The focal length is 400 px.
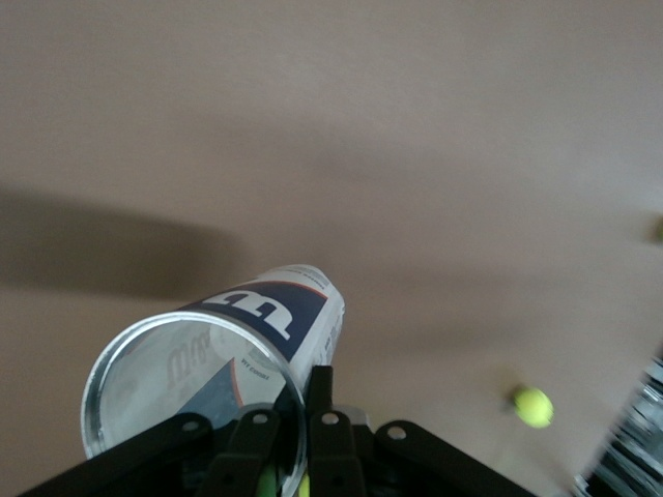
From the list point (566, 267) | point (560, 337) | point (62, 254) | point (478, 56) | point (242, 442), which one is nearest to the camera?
point (242, 442)

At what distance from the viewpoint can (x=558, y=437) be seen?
0.99 m

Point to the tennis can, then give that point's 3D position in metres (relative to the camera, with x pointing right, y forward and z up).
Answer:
(279, 311), at (-0.022, 0.160, -0.023)

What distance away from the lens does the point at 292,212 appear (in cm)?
40.8

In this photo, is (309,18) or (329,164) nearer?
(309,18)

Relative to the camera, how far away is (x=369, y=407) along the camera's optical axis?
23.27 inches

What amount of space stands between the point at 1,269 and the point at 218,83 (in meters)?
0.23

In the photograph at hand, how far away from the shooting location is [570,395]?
0.93 meters

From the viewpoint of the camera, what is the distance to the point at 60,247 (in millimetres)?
323

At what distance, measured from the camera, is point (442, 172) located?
47.8cm

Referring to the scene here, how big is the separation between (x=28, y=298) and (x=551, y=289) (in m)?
0.73

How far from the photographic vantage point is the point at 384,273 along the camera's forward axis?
0.50 m

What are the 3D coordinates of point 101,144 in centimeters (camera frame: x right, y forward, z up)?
(-18.1, 30.8, 8.4)

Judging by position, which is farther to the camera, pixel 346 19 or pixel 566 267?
pixel 566 267

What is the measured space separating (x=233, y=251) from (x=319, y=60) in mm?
195

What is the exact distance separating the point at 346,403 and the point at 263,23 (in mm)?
472

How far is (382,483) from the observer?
0.355ft

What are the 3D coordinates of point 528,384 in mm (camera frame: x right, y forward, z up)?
(391, 804, -266)
